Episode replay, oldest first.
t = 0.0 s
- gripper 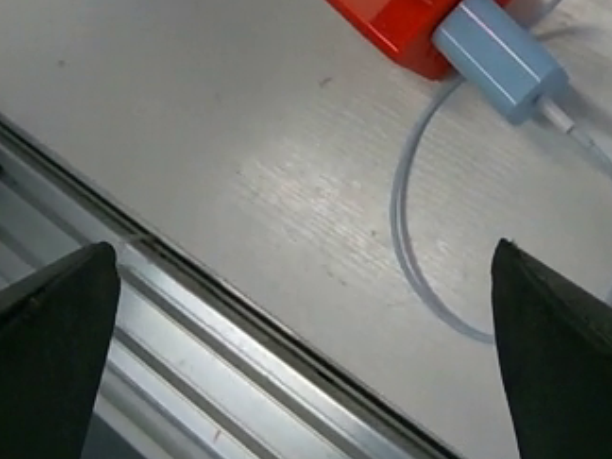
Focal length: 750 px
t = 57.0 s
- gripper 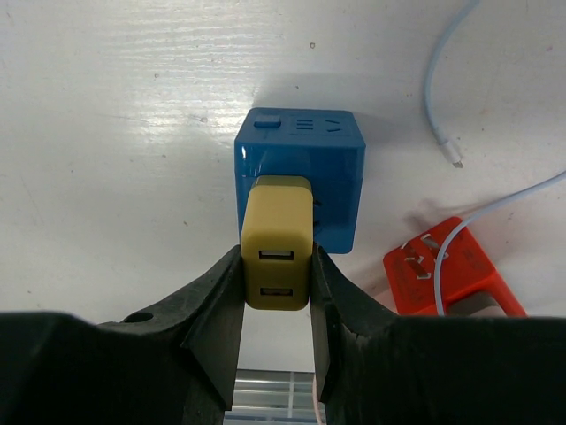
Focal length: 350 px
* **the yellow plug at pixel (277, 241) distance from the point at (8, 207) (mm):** 225
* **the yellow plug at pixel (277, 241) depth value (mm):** 125
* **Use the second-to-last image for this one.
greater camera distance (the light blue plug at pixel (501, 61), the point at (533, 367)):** light blue plug at pixel (501, 61)
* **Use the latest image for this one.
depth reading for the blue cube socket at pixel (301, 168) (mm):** 155
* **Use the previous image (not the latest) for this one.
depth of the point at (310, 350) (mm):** 352
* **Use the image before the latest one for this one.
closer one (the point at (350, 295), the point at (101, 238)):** point at (350, 295)
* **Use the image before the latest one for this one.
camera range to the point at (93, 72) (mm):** 400
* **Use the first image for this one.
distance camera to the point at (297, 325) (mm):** 354
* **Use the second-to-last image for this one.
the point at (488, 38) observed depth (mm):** 258
